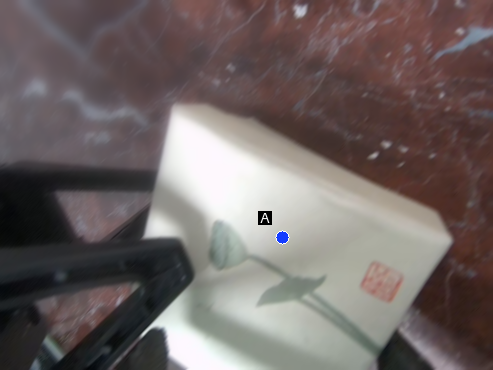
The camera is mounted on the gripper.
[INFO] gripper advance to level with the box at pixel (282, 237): 0.8 cm
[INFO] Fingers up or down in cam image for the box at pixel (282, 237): up
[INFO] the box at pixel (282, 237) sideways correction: right: 0.3 cm
